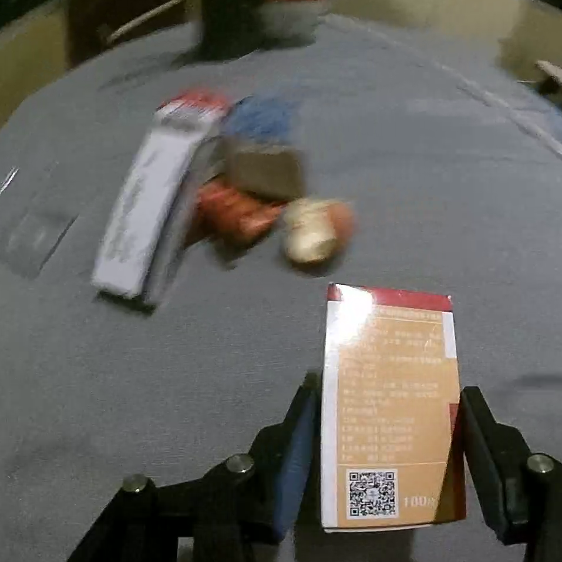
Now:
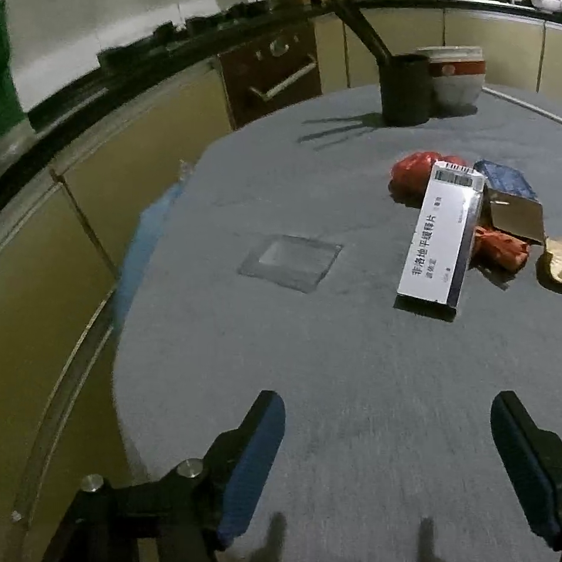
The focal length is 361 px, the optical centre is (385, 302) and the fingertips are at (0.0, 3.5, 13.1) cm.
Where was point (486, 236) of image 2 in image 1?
[207, 201]
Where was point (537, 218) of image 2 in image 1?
[293, 171]
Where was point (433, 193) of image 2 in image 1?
[150, 147]
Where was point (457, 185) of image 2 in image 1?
[179, 135]
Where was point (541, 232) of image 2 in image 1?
[300, 189]
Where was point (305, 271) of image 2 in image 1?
[36, 252]
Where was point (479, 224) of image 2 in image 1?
[209, 184]
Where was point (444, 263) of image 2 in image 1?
[142, 242]
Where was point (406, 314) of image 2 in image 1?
[100, 310]
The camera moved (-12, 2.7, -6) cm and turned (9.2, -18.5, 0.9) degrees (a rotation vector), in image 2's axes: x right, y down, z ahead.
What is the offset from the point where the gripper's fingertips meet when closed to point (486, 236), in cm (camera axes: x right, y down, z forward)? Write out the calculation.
Match in image 1: (207, 201)
Lens distortion: too large to triangulate
Depth ≈ 28.3 cm
Right of the camera ≈ 8.3 cm
Down from the camera ≈ -5.3 cm
Offset = (right, down, depth) − fingertips = (8.3, -5.3, 28.3) − (0.0, 3.5, 13.1) = (8.3, -8.8, 15.2) cm
Would the fingertips close on that exact spot? no
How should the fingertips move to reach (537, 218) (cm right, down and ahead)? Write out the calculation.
Match in image 1: (293, 171)
Lens distortion: too large to triangulate
Depth ≈ 29.6 cm
Right of the camera ≈ 13.6 cm
Down from the camera ≈ -7.5 cm
Offset = (right, down, depth) − fingertips = (13.6, -7.5, 29.6) − (0.0, 3.5, 13.1) = (13.6, -11.0, 16.5) cm
Would the fingertips close on that exact spot? no
